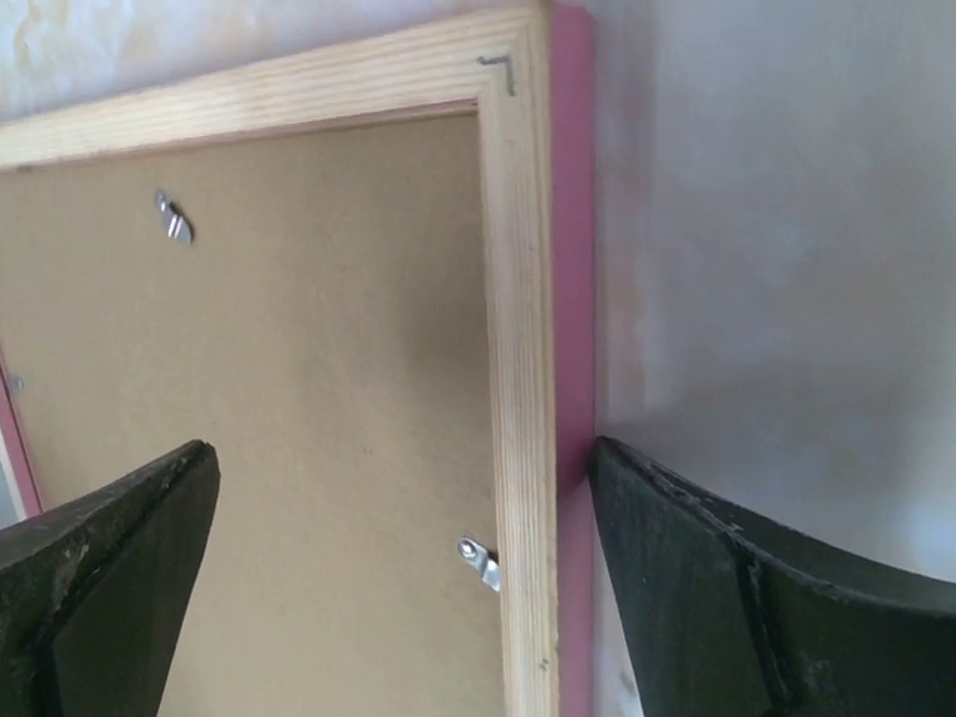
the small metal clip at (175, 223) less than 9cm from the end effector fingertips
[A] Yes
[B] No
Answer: [B] No
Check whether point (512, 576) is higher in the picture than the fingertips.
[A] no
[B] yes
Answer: [A] no
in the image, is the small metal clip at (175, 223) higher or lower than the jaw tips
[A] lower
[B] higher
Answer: [B] higher
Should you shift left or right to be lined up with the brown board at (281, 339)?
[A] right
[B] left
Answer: [B] left
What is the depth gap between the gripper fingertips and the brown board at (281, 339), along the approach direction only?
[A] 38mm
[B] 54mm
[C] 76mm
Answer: [B] 54mm
